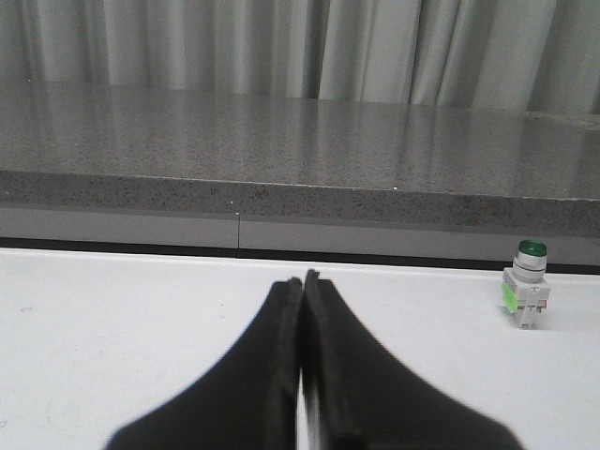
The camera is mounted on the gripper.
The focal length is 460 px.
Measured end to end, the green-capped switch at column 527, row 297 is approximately 8.5 centimeters.
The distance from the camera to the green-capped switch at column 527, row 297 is 43.0 centimeters.
